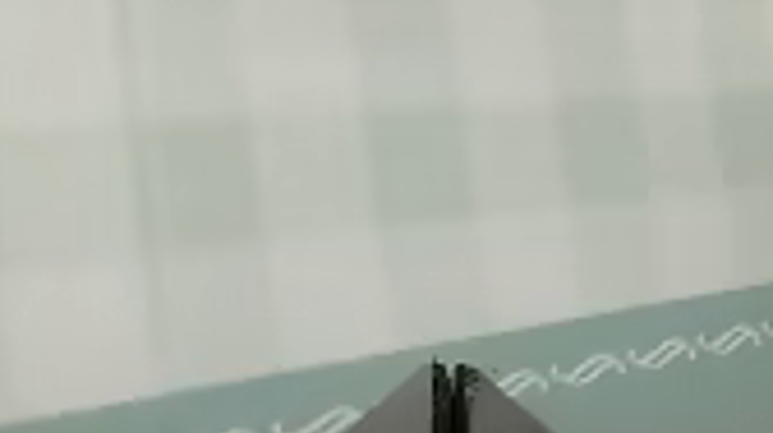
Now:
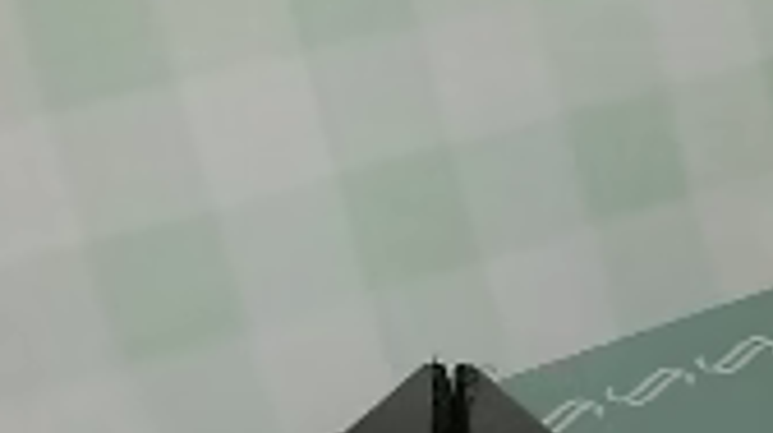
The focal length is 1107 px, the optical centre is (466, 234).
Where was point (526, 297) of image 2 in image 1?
[309, 283]
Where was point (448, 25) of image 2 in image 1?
[261, 5]
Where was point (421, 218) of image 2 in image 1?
[209, 184]
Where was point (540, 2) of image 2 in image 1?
[353, 5]
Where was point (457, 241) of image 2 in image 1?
[244, 215]
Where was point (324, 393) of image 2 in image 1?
[78, 348]
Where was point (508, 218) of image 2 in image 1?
[299, 202]
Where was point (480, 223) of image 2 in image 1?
[270, 201]
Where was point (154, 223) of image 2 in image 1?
out of view
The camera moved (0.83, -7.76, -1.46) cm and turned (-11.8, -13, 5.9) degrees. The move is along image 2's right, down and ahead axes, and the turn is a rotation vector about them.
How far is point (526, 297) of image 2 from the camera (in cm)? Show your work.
Same point in image 1: (309, 283)
Lens distortion: small
Corrected for the turn = (309, 283) rotated by (11.8, 13, -5.9) degrees = (556, 56)
Disparity in y = 56 - 297 = -241 px
Pixels from centre = 56 - 234 = -178 px
Depth = (focal length · move down - pixels from centre · move ahead) / disparity = (1107 · (-7.76) - (-178) · (-1.46)) / (-241) = (-8590.32 - 259.88) / (-241) = -8850.2 / (-241) = 36.7 cm
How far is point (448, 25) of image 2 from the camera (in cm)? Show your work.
Same point in image 1: (261, 5)
Lens distortion: small
Corrected for the turn = (261, 5) rotated by (11.8, 13, -5.9) degrees = (474, -230)
Disparity in y = -230 - 25 = -255 px
Pixels from centre = -230 - 234 = -464 px
Depth = (focal length · move down - pixels from centre · move ahead) / disparity = (1107 · (-7.76) - (-464) · (-1.46)) / (-255) = (-8590.32 - 677.44) / (-255) = -9267.76 / (-255) = 36.3 cm
